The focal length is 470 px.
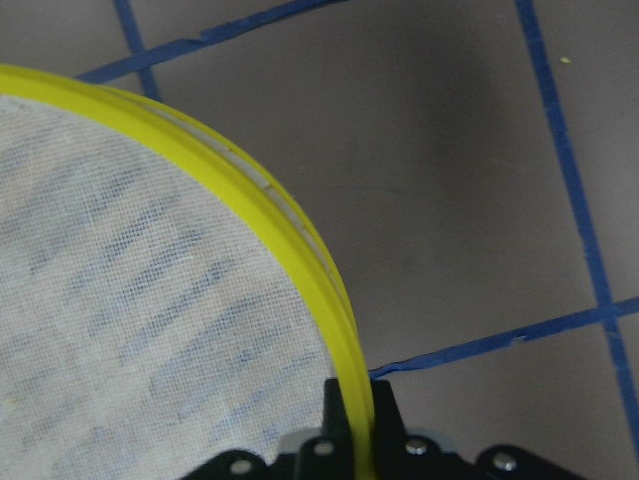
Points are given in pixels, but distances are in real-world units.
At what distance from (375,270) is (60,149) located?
200 millimetres

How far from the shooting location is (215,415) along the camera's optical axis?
0.174 m

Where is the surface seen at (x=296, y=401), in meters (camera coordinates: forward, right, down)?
(0.163, -0.008, 0.057)

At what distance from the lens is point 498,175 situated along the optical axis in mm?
290

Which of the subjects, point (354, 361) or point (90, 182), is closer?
point (354, 361)

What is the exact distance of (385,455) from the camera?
11.3 centimetres

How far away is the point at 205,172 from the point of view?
0.364 ft

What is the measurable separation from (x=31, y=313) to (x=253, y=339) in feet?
0.277

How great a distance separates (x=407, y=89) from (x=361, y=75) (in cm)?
3.0

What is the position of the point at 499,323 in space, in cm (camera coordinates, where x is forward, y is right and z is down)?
(30.1, 11.7, 5.4)

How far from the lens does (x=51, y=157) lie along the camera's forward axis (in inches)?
5.95

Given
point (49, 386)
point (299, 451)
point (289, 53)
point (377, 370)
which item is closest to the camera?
point (299, 451)

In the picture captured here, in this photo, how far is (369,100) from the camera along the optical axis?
28.9 centimetres

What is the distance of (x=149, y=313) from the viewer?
0.556 ft

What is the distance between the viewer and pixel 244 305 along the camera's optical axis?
0.160m

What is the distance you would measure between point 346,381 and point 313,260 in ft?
0.110

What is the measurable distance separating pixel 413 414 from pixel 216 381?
186mm

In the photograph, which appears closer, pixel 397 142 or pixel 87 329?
pixel 87 329

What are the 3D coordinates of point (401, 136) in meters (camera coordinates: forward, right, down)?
(0.291, 0.051, -0.065)

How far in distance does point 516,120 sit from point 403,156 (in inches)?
2.84

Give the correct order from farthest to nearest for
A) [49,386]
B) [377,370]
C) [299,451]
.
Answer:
[377,370] → [49,386] → [299,451]

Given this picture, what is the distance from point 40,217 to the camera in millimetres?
162

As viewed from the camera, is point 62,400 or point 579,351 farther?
point 579,351
